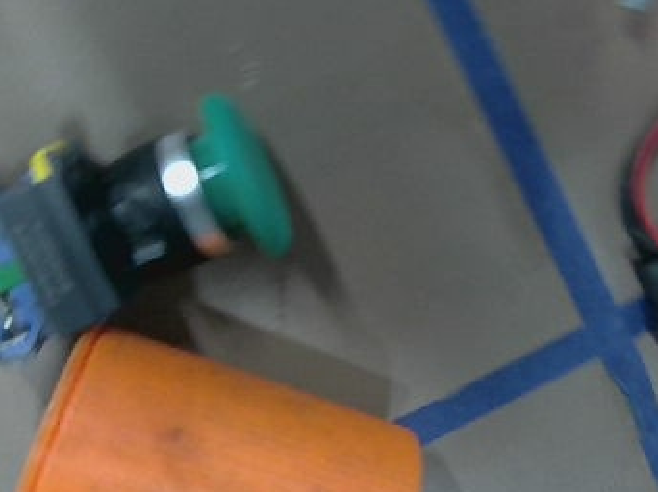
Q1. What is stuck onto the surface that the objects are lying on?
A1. Strips of blue tape

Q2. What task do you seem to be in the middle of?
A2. The exact task isn't clear, but you seem to be looking down at objects on a taped surface, perhaps to pick one up.

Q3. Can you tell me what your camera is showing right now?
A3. A slightly blurry view of a green push button with a black body beside an orange cylindrical object, on a greyish surface with crossing blue tape and part of a red and black item at the right edge.

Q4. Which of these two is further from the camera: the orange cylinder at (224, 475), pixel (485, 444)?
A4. Pixel (485, 444)

